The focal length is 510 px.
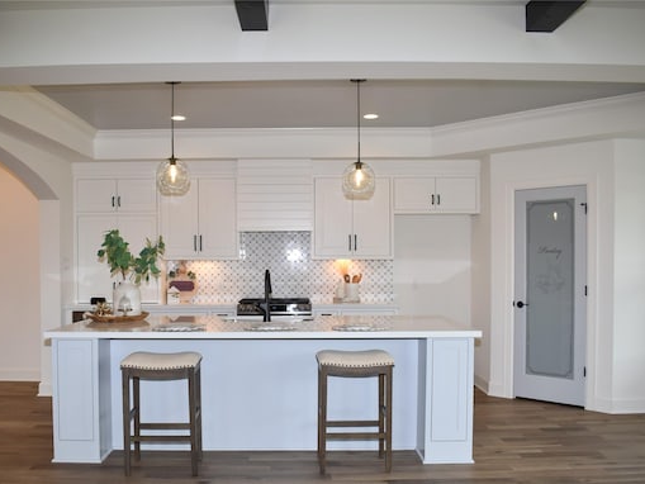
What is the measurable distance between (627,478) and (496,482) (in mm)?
893

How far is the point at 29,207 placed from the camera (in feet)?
18.6

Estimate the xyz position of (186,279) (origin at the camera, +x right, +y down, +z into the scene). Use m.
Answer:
(-1.58, 0.43, 5.78)

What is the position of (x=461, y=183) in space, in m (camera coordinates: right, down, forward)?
(1.53, -0.65, 5.68)

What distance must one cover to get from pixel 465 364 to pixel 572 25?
2183mm

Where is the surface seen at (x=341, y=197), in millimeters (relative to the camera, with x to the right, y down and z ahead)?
(207, -502, 5659)

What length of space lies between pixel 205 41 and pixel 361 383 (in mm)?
2551

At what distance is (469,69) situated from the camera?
9.44 feet

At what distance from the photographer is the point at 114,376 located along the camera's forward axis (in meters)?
3.65

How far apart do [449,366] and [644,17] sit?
93.3 inches

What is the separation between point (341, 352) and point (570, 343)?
2740 mm

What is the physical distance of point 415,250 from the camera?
6056 mm

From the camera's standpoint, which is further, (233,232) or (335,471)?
(233,232)

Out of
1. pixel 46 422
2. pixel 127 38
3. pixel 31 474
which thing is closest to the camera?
pixel 127 38

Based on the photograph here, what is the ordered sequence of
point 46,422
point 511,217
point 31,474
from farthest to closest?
point 511,217
point 46,422
point 31,474

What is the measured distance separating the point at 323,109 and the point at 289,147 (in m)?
0.87

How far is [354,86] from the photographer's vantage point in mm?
4008

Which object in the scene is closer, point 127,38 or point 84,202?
point 127,38

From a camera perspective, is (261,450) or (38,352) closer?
(261,450)

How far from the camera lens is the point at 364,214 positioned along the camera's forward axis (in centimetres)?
567

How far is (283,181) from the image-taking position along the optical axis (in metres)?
5.58

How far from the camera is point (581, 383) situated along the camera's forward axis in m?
4.91

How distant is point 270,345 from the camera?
3706 mm
